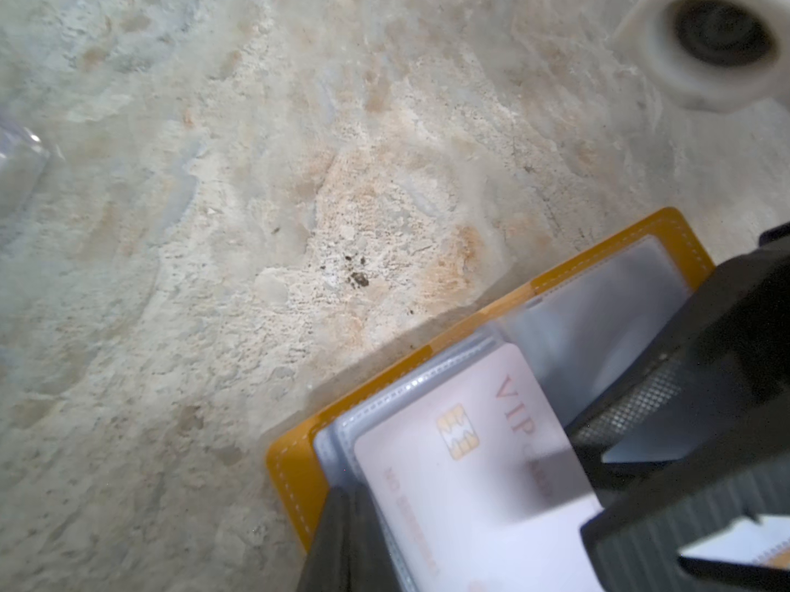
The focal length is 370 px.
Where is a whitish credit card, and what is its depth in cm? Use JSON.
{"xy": [477, 482], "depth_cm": 9.6}
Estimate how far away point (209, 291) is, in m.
0.104
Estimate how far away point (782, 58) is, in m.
0.069
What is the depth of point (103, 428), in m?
0.090
